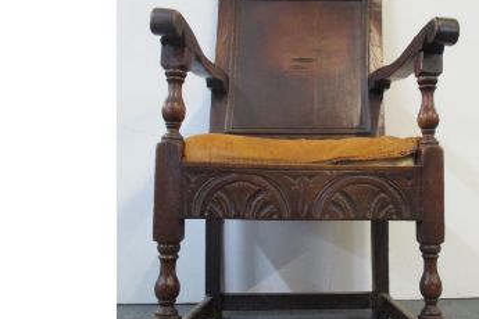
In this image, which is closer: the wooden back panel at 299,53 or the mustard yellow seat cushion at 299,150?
The mustard yellow seat cushion.

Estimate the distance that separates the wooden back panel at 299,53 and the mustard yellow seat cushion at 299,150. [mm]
516 mm.

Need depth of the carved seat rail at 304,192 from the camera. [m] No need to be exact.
1.01 m.

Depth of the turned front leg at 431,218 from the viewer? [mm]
1028 mm.

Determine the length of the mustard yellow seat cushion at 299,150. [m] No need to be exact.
0.46 m.

